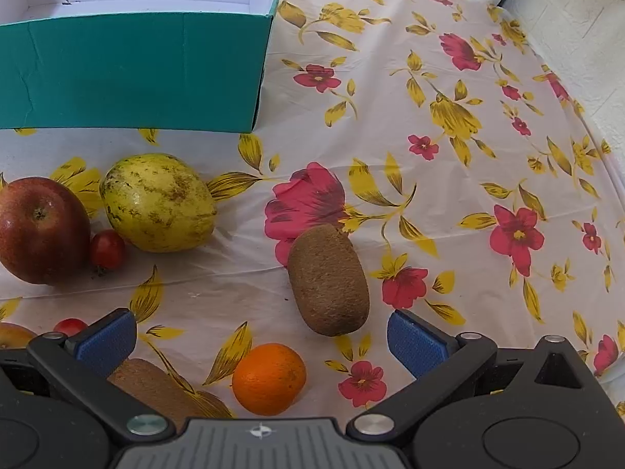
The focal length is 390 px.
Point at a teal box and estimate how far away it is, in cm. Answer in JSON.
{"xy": [132, 22], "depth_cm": 20.2}
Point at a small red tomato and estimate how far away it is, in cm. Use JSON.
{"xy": [107, 253], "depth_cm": 22.3}
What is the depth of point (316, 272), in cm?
22.1
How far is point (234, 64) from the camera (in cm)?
23.9
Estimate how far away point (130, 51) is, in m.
0.221
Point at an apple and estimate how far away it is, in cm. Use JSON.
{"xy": [38, 223], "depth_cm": 19.3}
